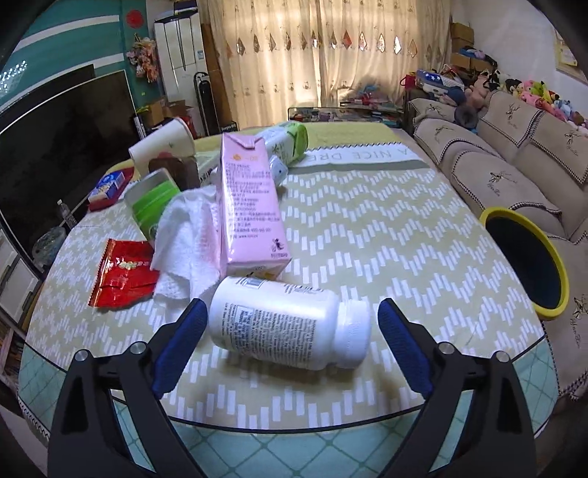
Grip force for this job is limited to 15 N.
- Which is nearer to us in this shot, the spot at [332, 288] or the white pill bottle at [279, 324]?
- the white pill bottle at [279, 324]
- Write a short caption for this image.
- Gripper approaching a bottle on a cluttered table
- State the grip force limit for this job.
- 15 N
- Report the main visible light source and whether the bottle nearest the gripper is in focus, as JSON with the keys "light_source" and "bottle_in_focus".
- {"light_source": "curtained window", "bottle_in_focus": true}
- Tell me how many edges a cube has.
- A cube has 12 edges.
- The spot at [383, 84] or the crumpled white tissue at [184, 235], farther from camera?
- the spot at [383, 84]
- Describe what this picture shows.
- A black two-fingered gripper reaches towards a white bottle lying on a patterned table, with a pink box and other items behind it in a living room.
